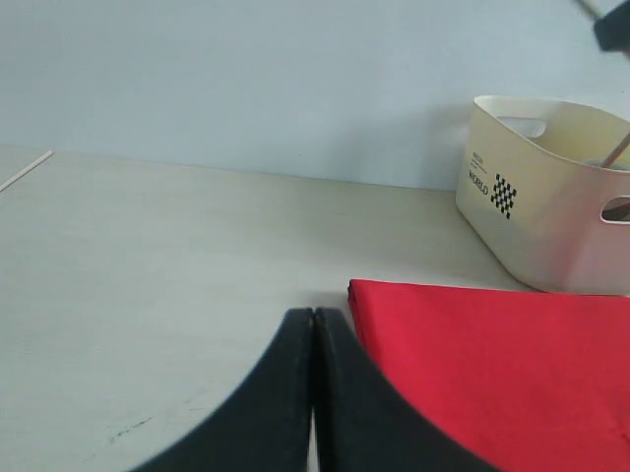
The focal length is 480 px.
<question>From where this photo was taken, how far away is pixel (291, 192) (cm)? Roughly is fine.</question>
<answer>Roughly 65cm from the viewpoint.</answer>
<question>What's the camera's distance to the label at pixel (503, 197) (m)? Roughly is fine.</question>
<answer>0.52m, roughly.</answer>
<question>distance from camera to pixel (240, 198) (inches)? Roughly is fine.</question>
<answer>24in.</answer>
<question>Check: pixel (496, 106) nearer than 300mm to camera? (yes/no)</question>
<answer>no</answer>
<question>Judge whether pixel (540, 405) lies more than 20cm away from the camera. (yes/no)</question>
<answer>yes</answer>
